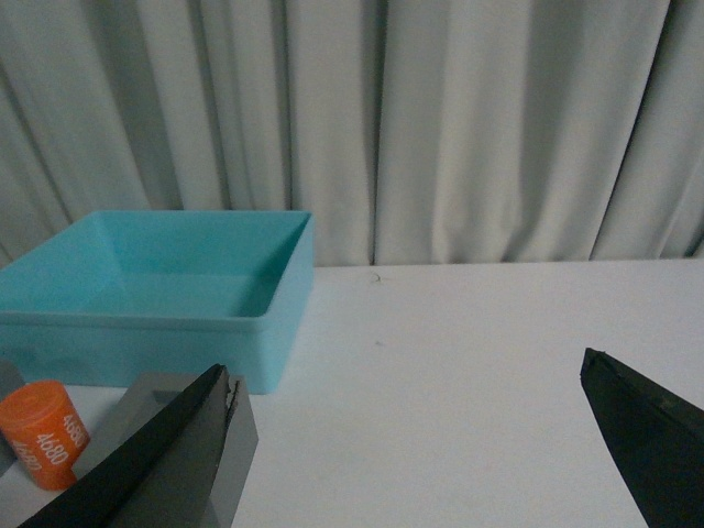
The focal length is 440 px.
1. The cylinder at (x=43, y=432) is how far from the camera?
Roughly 330 mm from the viewpoint.
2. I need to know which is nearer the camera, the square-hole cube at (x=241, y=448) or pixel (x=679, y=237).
The square-hole cube at (x=241, y=448), I think.
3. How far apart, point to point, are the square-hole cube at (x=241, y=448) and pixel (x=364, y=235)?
roughly 358 mm
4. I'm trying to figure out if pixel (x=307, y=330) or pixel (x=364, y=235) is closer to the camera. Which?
Pixel (x=307, y=330) is nearer.
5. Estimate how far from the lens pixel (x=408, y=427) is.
Around 409 mm.
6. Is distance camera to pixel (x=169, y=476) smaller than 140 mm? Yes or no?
yes
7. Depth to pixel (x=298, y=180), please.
I'd say 576 mm.
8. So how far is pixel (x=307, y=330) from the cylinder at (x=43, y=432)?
Just about 276 mm.
